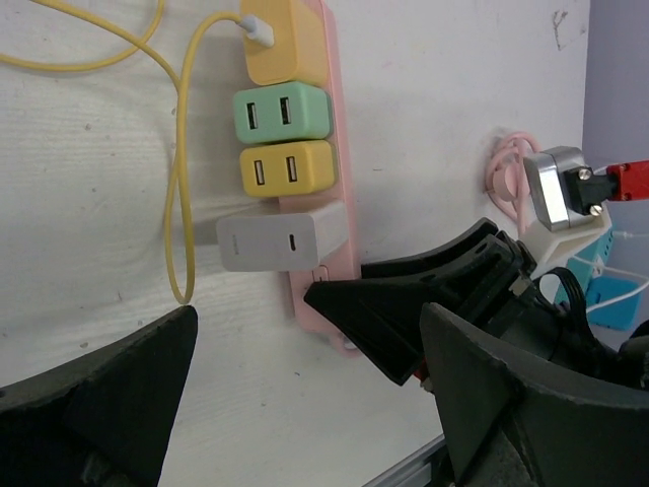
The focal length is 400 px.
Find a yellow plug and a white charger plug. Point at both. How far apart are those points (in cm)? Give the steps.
Yellow plug: pixel (296, 167), depth: about 19.4 cm
White charger plug: pixel (260, 238), depth: about 19.7 cm
Gap in the image plane: about 3.9 cm
Depth gap = 19.7 - 19.4 = 0.3 cm
Straight-line distance = sqrt(gap in the image plane^2 + depth gap^2) = sqrt(3.9^2 + 0.3^2) = 3.9 cm
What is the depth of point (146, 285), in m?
0.221
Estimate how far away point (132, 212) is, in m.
0.213
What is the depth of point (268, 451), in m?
0.280
